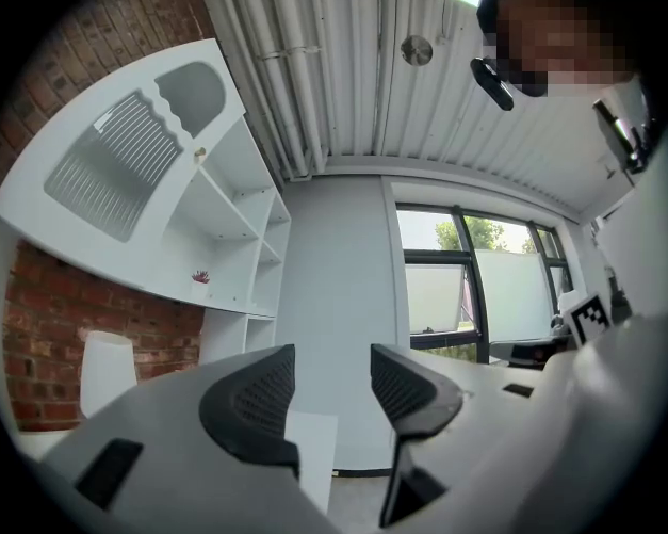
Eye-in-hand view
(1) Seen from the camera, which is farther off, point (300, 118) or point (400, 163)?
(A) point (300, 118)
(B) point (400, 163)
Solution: (B) point (400, 163)
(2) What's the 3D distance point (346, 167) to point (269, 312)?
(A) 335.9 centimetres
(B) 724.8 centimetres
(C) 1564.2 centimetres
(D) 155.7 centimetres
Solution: (D) 155.7 centimetres
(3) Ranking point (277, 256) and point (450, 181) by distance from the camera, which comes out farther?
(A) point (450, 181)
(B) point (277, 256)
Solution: (A) point (450, 181)
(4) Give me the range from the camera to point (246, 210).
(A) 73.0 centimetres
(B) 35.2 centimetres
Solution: (A) 73.0 centimetres
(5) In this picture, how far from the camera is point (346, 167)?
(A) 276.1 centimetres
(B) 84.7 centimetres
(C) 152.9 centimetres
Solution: (C) 152.9 centimetres
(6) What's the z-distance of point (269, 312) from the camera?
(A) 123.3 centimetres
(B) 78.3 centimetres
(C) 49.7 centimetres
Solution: (B) 78.3 centimetres
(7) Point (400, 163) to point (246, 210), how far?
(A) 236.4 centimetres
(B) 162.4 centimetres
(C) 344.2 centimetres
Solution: (B) 162.4 centimetres
